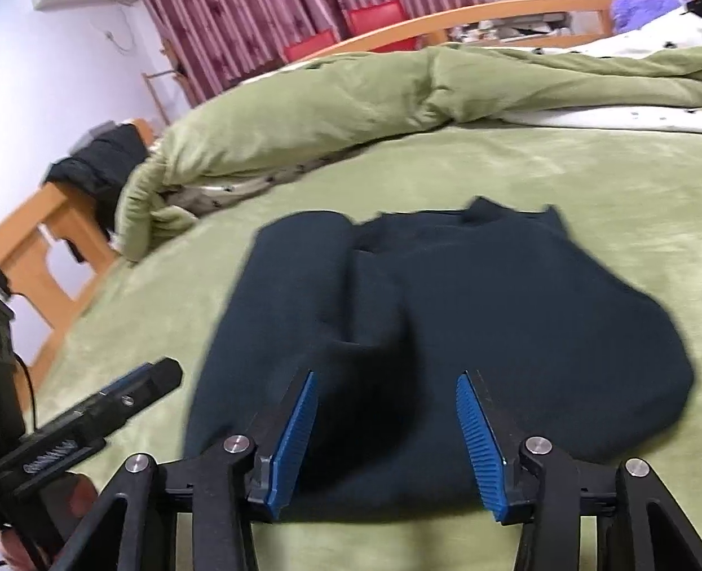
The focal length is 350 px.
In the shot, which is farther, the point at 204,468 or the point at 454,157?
the point at 454,157

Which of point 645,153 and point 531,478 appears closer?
point 531,478

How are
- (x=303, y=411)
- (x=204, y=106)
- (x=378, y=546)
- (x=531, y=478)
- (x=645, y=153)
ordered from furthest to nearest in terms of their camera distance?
(x=204, y=106), (x=645, y=153), (x=378, y=546), (x=303, y=411), (x=531, y=478)

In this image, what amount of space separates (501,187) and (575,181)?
99 mm

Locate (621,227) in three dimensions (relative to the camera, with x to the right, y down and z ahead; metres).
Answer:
(0.262, -0.059, 0.263)

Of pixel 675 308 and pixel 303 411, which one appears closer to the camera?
pixel 303 411

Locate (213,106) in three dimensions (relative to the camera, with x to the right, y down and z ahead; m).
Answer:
(-0.346, -0.434, 0.726)

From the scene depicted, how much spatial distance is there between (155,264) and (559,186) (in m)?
0.851

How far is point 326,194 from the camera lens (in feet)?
1.973

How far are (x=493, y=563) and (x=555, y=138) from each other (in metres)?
0.563

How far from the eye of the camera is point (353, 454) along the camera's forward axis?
0.670 feet

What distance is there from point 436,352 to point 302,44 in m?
2.351

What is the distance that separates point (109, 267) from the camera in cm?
93.5

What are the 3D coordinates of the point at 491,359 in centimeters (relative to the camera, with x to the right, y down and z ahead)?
(9.4, 5.0, 21.7)

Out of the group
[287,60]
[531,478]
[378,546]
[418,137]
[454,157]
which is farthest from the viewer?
[287,60]

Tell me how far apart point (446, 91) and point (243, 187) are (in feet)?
1.639

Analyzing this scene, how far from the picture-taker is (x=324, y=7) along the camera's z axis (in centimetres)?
173.4

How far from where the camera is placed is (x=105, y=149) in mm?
880

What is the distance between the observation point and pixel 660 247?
0.222m

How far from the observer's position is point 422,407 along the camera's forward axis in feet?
0.697

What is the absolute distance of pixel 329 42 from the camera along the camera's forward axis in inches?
72.36

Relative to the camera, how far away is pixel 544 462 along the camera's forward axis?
0.210 feet

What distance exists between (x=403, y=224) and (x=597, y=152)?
31.1 cm
